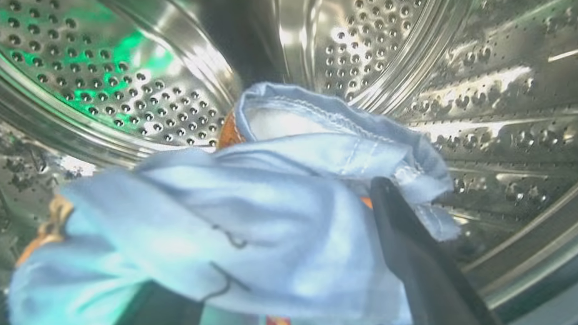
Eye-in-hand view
Could you check which is nearer to the camera, pixel (72, 62) or pixel (373, 97)?
pixel (72, 62)
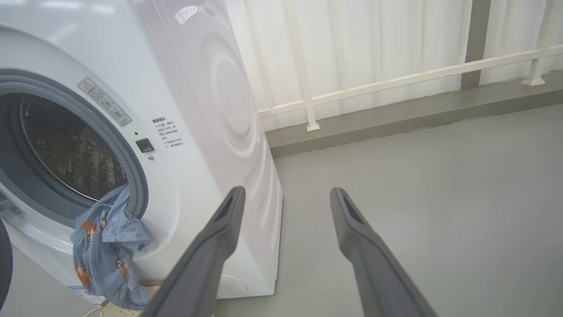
Could you check which is nearer to the camera, pixel (238, 289) or pixel (342, 35)?
pixel (238, 289)
